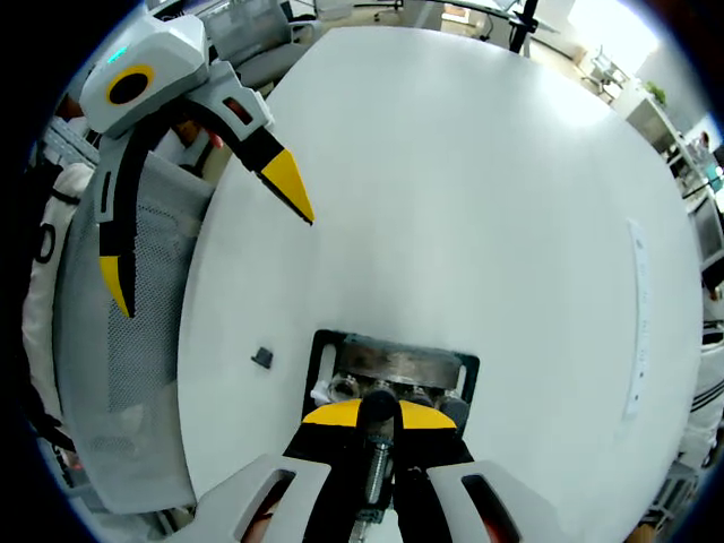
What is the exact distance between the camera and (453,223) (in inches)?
8.09

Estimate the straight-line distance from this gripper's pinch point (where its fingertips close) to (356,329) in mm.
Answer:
76

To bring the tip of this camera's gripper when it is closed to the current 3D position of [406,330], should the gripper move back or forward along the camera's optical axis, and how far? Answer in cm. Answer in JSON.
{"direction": "forward", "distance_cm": 6.7}

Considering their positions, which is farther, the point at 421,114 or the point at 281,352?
the point at 421,114

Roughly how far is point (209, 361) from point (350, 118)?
309 millimetres

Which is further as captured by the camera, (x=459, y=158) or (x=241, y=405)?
(x=459, y=158)

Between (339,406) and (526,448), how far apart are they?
21.6 cm

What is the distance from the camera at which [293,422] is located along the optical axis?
0.598 feet

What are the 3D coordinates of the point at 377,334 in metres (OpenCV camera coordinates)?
(0.003, 0.037, 0.192)

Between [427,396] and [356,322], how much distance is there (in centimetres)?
8.6

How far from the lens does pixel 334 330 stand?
0.194 metres

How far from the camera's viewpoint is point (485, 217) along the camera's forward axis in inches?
8.09

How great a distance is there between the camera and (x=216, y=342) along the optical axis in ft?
0.644

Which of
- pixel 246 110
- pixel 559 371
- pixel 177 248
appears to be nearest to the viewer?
pixel 246 110

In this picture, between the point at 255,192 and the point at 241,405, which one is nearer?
the point at 241,405

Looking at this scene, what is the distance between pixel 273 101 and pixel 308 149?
0.142 m

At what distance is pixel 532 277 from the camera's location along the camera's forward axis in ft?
0.640

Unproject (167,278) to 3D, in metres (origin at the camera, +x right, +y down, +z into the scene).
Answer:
(-0.241, -0.012, 0.205)

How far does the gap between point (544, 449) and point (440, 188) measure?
298 millimetres

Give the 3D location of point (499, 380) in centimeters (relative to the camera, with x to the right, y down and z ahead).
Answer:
(11.1, 8.2, 18.2)

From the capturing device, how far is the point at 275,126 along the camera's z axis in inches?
9.27

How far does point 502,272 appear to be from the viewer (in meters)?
0.197

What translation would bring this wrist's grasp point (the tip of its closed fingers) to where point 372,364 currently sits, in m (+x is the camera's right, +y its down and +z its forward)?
(-0.005, -0.014, 0.021)

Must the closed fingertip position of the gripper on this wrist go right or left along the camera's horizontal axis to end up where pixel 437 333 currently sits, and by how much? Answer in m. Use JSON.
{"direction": "right", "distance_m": 0.048}

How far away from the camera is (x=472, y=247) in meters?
0.201

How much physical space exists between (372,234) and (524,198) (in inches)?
6.67

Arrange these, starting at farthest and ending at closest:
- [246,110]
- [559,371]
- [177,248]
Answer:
[177,248] > [559,371] > [246,110]
